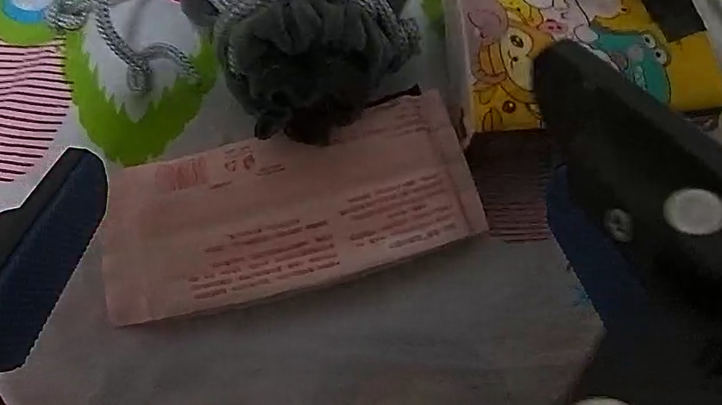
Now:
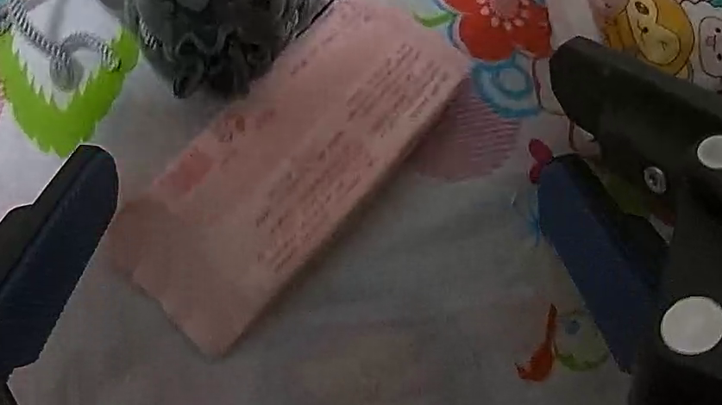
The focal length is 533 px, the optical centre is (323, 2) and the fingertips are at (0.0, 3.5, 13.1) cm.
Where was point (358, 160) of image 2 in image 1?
[421, 223]
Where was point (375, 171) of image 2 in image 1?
[441, 235]
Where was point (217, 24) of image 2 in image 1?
[313, 77]
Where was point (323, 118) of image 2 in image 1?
[392, 175]
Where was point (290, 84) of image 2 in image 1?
[371, 139]
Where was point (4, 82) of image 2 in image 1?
[72, 83]
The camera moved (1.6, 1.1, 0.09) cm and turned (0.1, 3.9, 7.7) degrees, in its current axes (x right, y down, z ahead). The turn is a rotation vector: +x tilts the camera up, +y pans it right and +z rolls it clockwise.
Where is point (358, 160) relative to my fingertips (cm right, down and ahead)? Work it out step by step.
In image 1: (421, 223)
Lens distortion: too large to triangulate
Estimated depth ~ 11.2 cm
Right of the camera = (x - centre x) * depth / focal length = (358 - 323) * 11.2 / 533 = 0.7 cm
Down from the camera = (y - centre y) * depth / focal length = (160 - 2) * 11.2 / 533 = 3.3 cm
From the fingertips = (right, down, depth) - fingertips = (0.7, 3.3, 11.2) - (0.0, 3.5, 13.1) = (0.7, -0.2, -1.9) cm
Between the fingers? yes
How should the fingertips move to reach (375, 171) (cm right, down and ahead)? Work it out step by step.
In image 1: (441, 235)
Lens distortion: too large to triangulate
Estimated depth ~ 11.1 cm
Right of the camera ~ 1.1 cm
Down from the camera ~ 3.7 cm
From the fingertips = (right, down, depth) - fingertips = (1.1, 3.7, 11.1) - (0.0, 3.5, 13.1) = (1.1, 0.2, -2.0) cm
Between the fingers? yes
